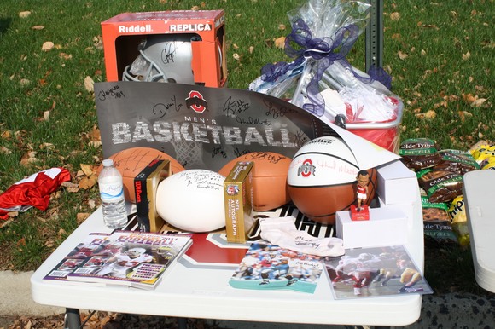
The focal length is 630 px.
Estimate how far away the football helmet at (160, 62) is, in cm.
261.5
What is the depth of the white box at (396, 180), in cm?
197.1
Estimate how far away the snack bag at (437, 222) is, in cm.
308.6
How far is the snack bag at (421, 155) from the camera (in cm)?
323.4
